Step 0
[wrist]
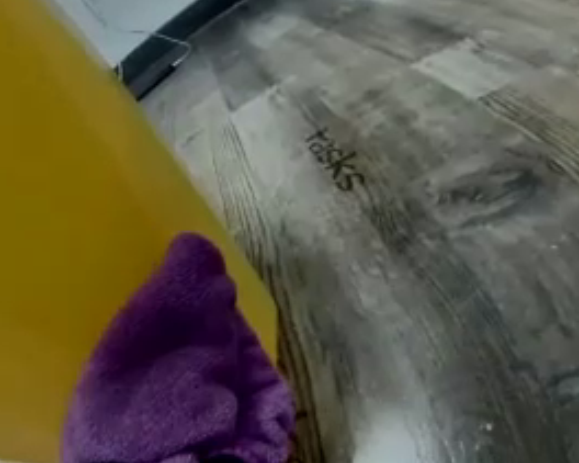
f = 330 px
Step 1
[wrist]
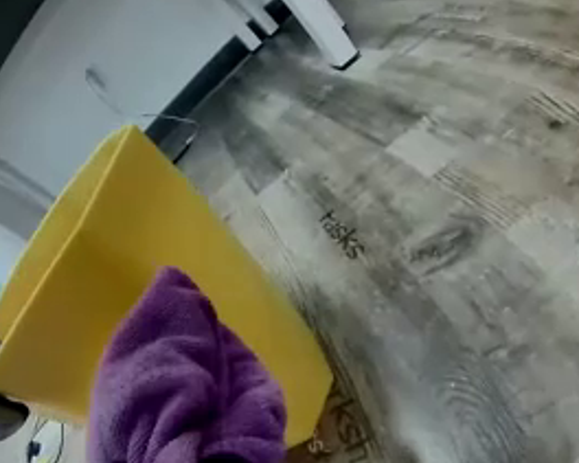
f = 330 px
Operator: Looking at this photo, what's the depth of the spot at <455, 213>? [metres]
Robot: 0.380 m
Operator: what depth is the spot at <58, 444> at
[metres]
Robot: 0.471 m
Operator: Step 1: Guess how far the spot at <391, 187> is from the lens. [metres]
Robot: 0.459 m
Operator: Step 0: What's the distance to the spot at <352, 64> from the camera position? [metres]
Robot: 0.418 m
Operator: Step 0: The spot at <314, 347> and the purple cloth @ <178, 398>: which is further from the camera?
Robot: The spot at <314, 347>
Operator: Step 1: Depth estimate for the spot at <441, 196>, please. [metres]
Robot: 0.405 m
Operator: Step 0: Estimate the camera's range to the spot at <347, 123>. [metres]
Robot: 0.337 m
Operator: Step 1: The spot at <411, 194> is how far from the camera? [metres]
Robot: 0.434 m
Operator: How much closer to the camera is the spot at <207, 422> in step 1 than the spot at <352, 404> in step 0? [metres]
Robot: 0.075 m
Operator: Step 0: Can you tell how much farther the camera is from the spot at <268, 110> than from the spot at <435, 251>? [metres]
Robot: 0.225 m
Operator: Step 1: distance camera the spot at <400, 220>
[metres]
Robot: 0.417 m
